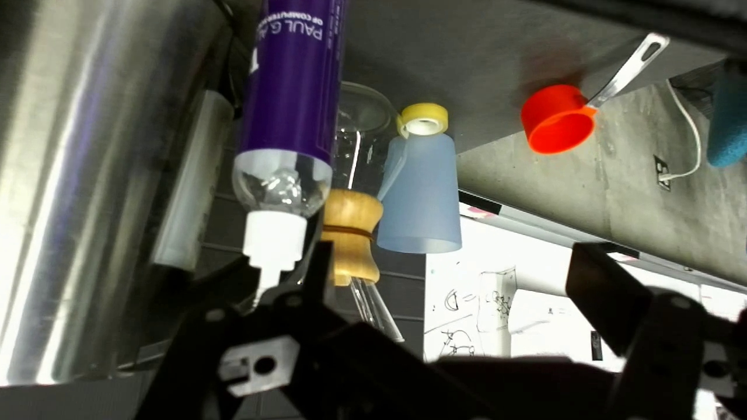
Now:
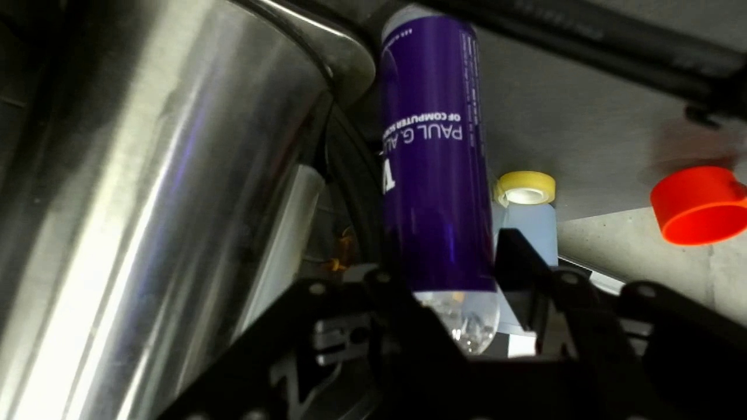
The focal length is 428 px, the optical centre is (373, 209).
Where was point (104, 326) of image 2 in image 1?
[38, 229]
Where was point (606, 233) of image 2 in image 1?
[516, 173]
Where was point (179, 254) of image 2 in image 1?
[101, 165]
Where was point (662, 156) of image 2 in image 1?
[524, 78]
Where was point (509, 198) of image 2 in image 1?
[409, 129]
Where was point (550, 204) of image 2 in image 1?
[446, 134]
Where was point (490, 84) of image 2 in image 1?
[374, 18]
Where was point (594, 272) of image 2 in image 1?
[504, 206]
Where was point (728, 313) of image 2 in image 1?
[622, 238]
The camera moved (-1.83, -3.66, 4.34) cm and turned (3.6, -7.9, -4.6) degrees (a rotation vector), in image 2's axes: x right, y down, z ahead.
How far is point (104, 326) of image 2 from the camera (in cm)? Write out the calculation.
Match in image 1: (38, 229)
Lens distortion: small
With the camera's turn undone = (38, 229) rotated by (-3.6, 7.9, 4.6) degrees = (122, 231)
Parallax in y = 231 - 326 = -95 px
Pixels from centre = 231 - 209 = 22 px
Depth = (focal length * move down - pixels from centre * move ahead) / parallax = (428 * (-3.66) - 22 * 4.34) / (-95) = (-1566.48 - 95.48) / (-95) = -1661.96 / (-95) = 17.5 cm
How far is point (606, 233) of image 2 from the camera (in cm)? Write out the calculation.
Match in image 1: (516, 173)
Lens distortion: small
With the camera's turn undone = (516, 173) rotated by (-3.6, 7.9, 4.6) degrees = (586, 213)
Parallax in x = 586 - 606 = -20 px
Pixels from centre = 586 - 373 = 213 px
Depth = (focal length * move right - pixels from centre * move ahead) / parallax = (428 * (-1.83) - 213 * 4.34) / (-20) = (-783.24 - 924.42) / (-20) = -1707.66 / (-20) = 85.4 cm
